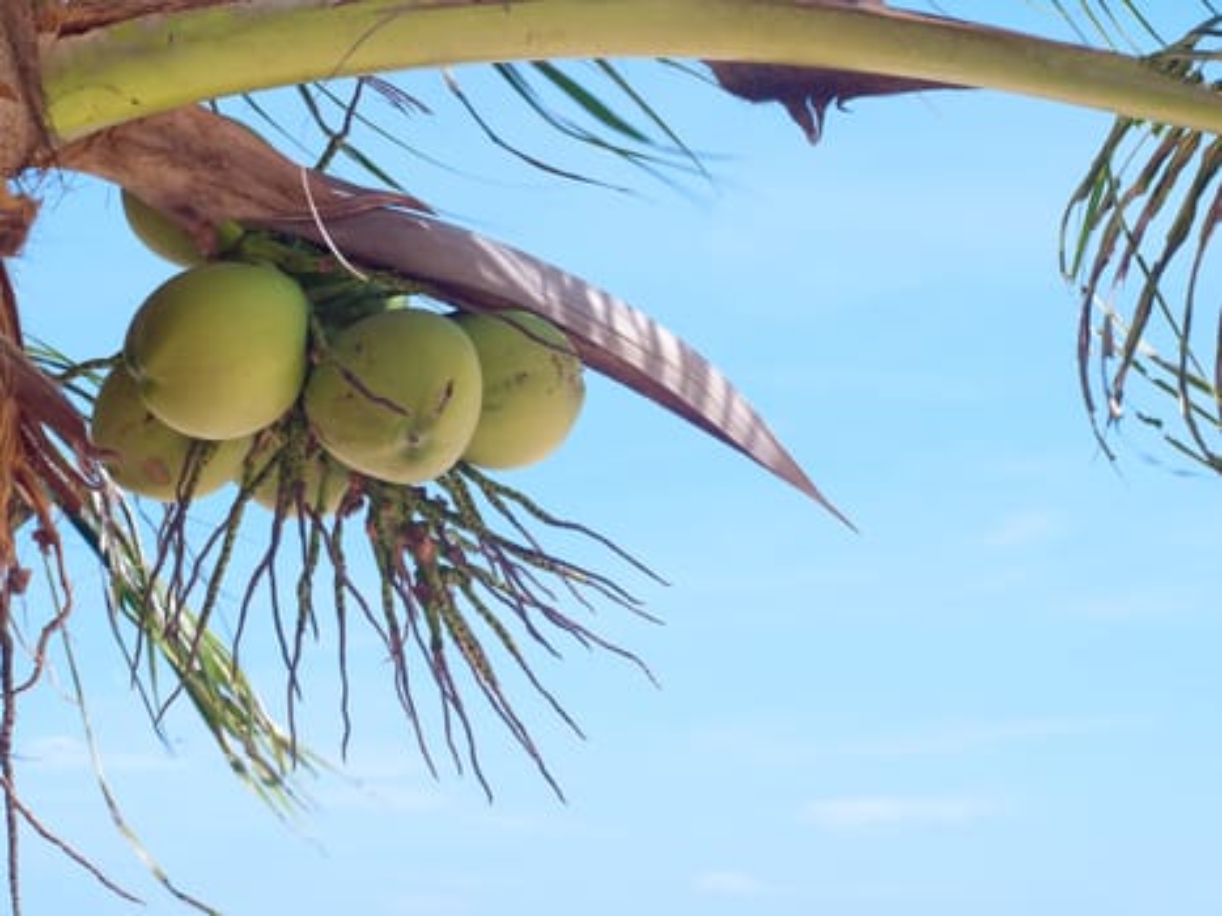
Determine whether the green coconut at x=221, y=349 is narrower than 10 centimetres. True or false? false
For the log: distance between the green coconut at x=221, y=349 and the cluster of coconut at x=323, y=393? The estimated distance from the cluster of coconut at x=323, y=393 to the green coconut at x=221, y=349 is 13 centimetres.
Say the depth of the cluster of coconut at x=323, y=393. The depth of the cluster of coconut at x=323, y=393 is 330 centimetres.
